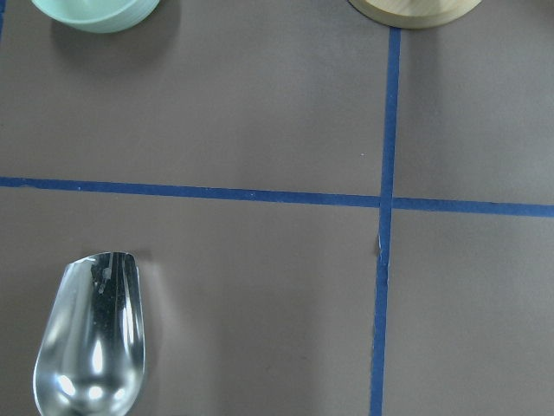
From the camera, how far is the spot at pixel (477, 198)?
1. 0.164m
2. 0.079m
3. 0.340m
3
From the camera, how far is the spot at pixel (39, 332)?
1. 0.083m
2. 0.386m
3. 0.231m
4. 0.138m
2
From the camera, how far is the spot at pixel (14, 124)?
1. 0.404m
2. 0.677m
1
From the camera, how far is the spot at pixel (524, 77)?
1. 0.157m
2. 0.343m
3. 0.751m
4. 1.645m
2
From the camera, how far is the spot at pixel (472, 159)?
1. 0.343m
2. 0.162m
1
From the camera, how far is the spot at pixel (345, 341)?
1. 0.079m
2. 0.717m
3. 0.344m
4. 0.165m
3
